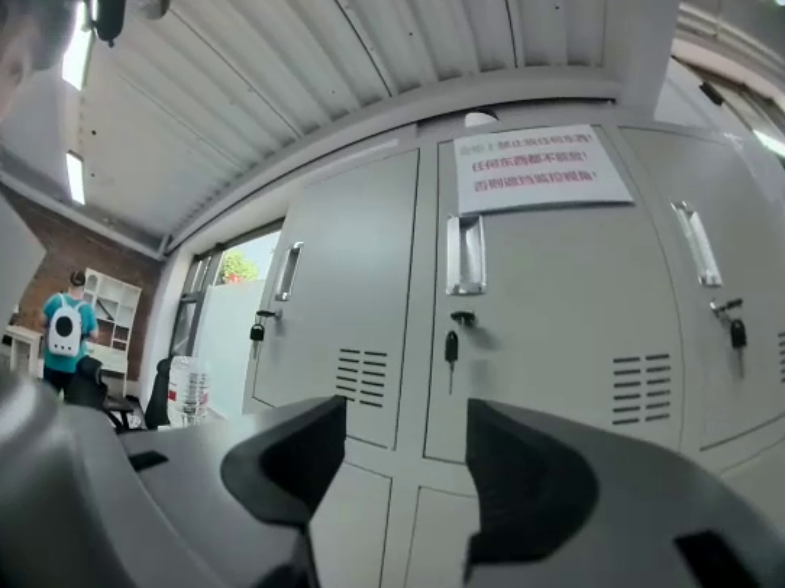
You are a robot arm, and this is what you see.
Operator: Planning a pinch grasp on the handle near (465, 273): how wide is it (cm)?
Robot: 4.0 centimeters.
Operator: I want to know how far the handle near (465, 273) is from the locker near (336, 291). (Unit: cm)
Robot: 17.2 centimeters.
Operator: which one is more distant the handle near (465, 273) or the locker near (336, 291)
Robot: The locker.
